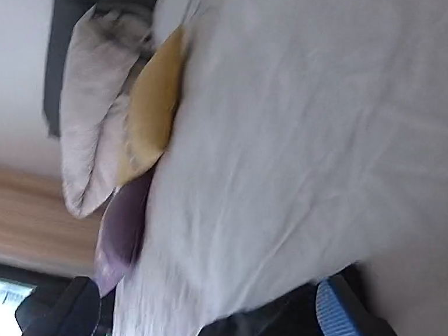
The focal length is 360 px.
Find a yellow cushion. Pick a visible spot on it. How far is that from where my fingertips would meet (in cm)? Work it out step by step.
Where the fingertips would meet: at (206, 290), depth ≈ 12.9 cm
Yellow cushion: at (154, 96), depth ≈ 96.4 cm
Ahead = object depth − fingertip depth = 96.4 − 12.9 = 83.5 cm
Right of the fingertips ≈ -13.5 cm
Down from the fingertips ≈ -29.8 cm
Straight-line distance = √(ahead² + right² + down²) = √(83.5² + (-13.5)² + (-29.8)²) = 89.7 cm
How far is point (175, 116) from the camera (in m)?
0.959
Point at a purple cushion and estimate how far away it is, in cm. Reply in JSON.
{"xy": [125, 218], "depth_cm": 111.1}
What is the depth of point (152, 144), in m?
0.935
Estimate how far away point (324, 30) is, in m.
0.269
